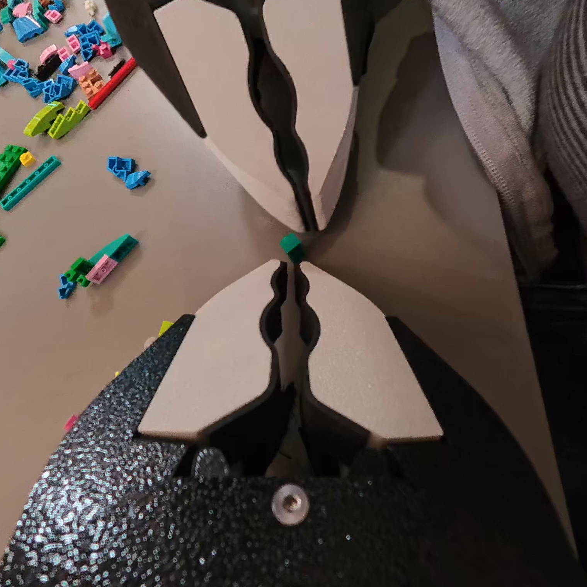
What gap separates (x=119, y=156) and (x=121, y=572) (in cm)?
21.7

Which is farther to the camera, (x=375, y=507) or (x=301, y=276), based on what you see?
(x=301, y=276)

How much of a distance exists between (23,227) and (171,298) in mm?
125

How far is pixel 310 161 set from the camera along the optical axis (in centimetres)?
12.2

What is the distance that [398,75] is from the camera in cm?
16.6

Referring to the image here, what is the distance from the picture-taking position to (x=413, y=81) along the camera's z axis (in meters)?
0.163

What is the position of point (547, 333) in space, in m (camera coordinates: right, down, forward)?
(0.163, 0.025, 0.203)

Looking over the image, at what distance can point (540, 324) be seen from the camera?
20.6cm

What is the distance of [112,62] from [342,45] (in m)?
0.207

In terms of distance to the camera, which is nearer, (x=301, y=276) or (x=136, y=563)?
(x=136, y=563)

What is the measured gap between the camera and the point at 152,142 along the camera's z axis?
193 mm

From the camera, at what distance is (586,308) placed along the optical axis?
19.2cm

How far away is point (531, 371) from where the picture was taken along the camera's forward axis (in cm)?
11.8

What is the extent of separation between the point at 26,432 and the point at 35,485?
0.084 ft

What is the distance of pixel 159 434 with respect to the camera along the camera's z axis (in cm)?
6.3

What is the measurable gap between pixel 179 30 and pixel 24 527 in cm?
13.8

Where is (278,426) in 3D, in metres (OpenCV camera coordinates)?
(-0.006, 0.055, 0.132)

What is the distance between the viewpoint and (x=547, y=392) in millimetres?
202

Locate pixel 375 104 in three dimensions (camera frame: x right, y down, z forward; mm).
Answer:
(44, -101, 165)

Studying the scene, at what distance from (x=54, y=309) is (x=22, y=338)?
0.077ft
